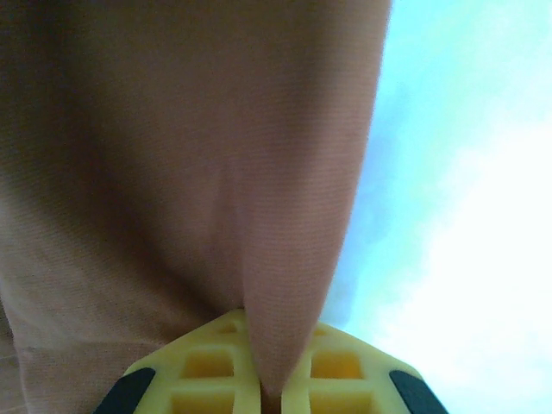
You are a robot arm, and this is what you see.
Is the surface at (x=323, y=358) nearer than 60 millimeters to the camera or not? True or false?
False
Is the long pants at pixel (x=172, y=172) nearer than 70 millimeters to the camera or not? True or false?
False
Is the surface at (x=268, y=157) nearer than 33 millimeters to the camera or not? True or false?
False
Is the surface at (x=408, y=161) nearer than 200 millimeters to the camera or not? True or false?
True
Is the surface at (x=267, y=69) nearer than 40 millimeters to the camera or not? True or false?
False
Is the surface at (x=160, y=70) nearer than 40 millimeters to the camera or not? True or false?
False
